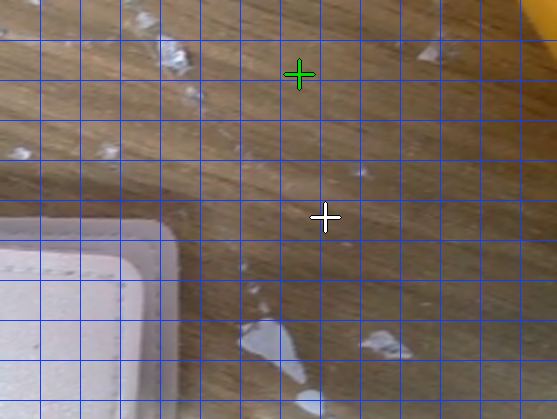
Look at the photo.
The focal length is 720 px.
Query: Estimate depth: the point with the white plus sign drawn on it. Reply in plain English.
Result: 0.122 meters or so.
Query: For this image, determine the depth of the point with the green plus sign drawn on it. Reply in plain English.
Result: Depth: 0.120 meters.
